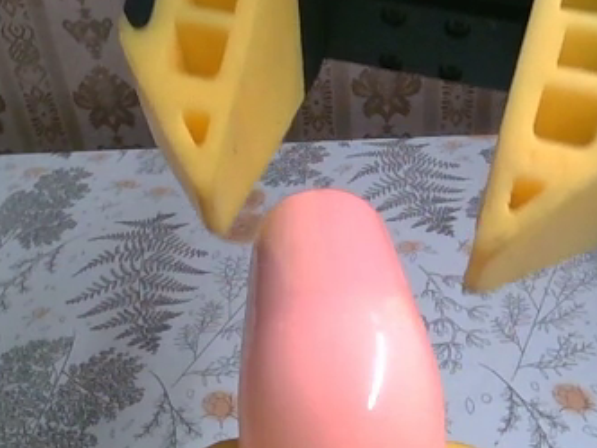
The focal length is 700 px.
Prompt: Give the depth of the spot at (414, 373) relative to the camera. In inches, please. Tell me briefly.
Response: Maybe 2.7 in.

Prompt: For this image, determine the depth of the spot at (543, 396). In inches, please. Tell me briefly.
Response: It's roughly 15.5 in from the lens.

Prompt: I need the actual distance from the spot at (543, 396) to the spot at (374, 81), not the on-screen one. In inches, please. Tell me briefly.
Response: Around 15.0 in, point to point.

